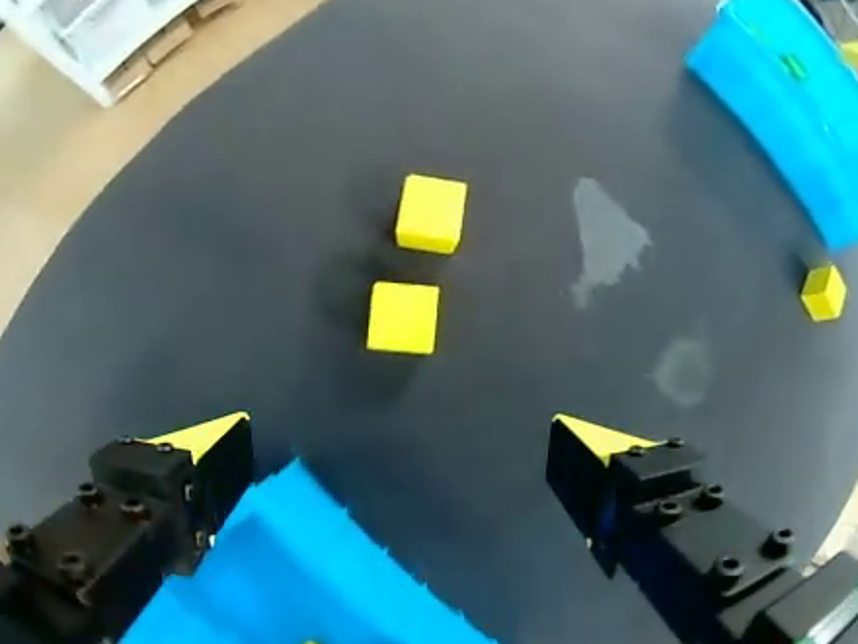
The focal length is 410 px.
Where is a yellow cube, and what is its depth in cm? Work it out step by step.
Location: (433, 203)
Edge pixels: (400, 210), (462, 219)
Size in the image = √((462 − 400)² + (219 − 210)²) = 63 px
Real size ≈ 3.0 cm
Distance from the camera = focal length × real size ÷ size in the image = 410 × 3.0 ÷ 63 = 19.5 cm
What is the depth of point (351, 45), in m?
0.25
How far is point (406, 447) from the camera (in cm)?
20.4
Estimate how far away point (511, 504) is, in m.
0.20
